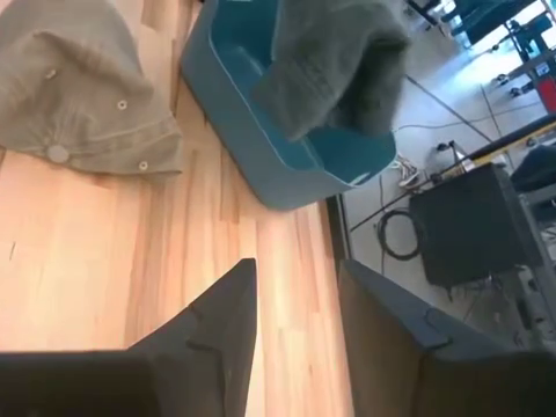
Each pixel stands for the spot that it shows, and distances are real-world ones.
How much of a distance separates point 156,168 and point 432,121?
365.2 cm

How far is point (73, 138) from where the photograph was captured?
308 mm

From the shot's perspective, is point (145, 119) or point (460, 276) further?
point (460, 276)

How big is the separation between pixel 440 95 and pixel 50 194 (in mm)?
4257

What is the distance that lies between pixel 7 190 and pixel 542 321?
2.815 m

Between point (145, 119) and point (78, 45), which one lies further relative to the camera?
point (145, 119)

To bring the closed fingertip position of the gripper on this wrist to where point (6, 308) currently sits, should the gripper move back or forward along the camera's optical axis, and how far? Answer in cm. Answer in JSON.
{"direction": "forward", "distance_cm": 14.8}

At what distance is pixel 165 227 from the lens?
36.5cm

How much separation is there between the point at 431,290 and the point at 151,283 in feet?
7.601

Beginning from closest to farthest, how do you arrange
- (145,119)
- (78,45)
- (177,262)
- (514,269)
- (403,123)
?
(78,45) → (145,119) → (177,262) → (514,269) → (403,123)

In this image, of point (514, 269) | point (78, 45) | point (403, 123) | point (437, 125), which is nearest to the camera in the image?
point (78, 45)

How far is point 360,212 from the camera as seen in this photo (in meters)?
2.183

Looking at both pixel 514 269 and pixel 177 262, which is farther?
pixel 514 269

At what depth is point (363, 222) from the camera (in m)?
2.155

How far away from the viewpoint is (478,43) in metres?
5.027

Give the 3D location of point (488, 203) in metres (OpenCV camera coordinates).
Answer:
(1.206, -0.030, 2.184)

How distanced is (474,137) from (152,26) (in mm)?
4381

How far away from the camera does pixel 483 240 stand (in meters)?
2.164

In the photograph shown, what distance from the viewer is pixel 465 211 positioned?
7.504 feet

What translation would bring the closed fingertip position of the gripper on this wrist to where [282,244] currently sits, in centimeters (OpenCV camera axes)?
(-0.3, 2.6, 35.2)

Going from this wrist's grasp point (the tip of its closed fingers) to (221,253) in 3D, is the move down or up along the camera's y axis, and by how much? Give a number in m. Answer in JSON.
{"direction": "down", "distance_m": 0.028}

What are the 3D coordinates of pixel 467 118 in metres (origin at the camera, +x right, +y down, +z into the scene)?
(2.109, -1.001, 4.241)

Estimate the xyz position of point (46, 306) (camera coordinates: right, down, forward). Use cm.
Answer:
(-17.4, 7.4, 27.4)

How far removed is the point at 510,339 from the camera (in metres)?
2.431

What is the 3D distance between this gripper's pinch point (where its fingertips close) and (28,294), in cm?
25.4

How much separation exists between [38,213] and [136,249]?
0.274 feet

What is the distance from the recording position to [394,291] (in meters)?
0.084
